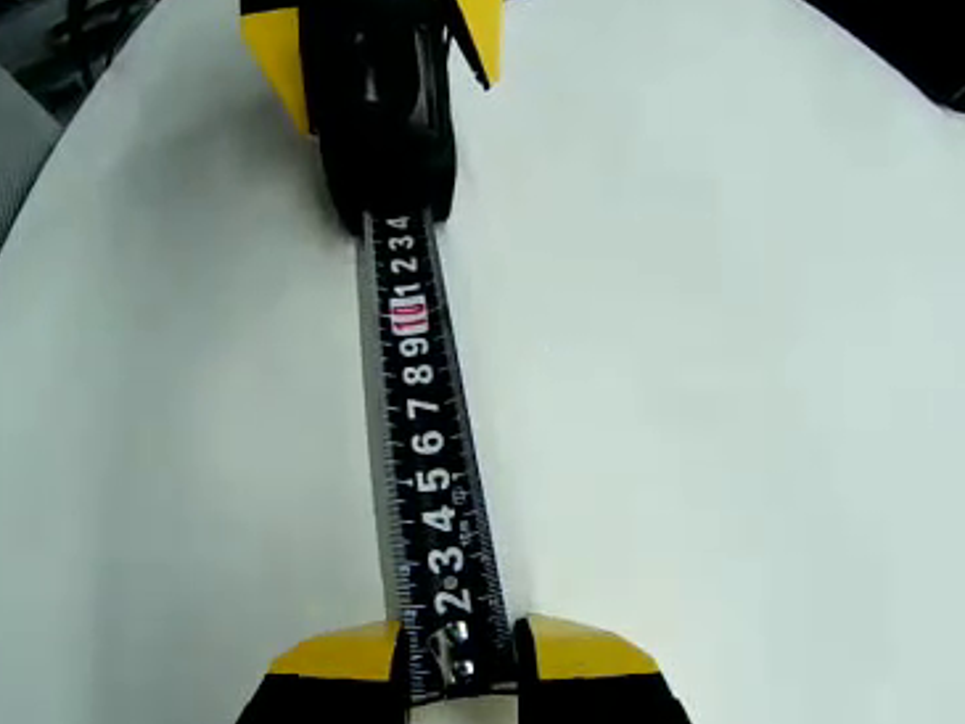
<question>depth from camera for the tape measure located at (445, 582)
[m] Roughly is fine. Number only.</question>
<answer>0.12</answer>
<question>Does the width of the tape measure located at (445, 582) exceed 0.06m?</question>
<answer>No.</answer>
